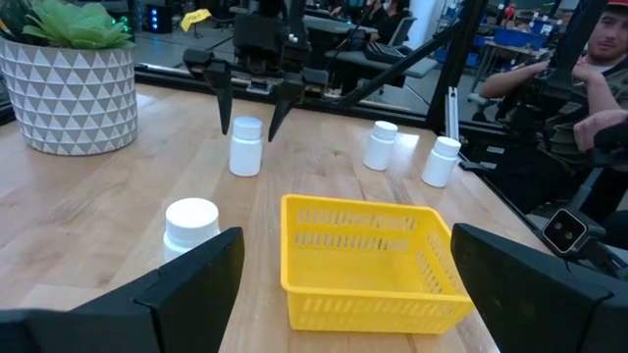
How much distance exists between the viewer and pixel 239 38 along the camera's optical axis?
0.350 metres

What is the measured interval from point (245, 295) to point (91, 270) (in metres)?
0.121

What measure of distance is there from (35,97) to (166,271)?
388 millimetres

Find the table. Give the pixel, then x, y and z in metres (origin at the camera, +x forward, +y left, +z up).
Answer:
(324,167), at (0.473, -0.011, 0.019)

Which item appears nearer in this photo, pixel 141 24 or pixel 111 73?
pixel 111 73

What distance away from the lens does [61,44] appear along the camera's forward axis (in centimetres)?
32.6

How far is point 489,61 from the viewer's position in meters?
3.703

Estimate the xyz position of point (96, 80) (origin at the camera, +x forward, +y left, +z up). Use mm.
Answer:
(350, 245, 111)

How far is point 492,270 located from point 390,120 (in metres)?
0.681

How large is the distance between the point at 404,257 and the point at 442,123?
496mm

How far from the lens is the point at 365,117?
28.41 inches

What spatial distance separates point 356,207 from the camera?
302 mm

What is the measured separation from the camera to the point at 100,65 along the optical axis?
34.6 centimetres

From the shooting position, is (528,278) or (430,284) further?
(430,284)

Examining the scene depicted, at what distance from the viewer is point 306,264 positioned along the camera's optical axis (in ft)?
0.964

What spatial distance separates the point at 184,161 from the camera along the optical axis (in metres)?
0.414

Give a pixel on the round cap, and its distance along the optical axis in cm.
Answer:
(244, 125), 38.6 cm

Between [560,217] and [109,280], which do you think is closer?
[109,280]

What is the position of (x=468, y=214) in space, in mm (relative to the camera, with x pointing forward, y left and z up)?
(428, -206, -46)
